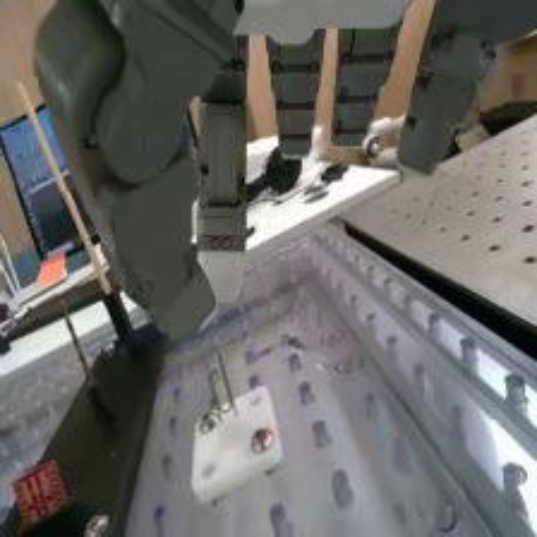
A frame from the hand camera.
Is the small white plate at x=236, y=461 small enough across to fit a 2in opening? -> Yes
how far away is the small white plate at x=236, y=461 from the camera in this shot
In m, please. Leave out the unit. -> 0.138
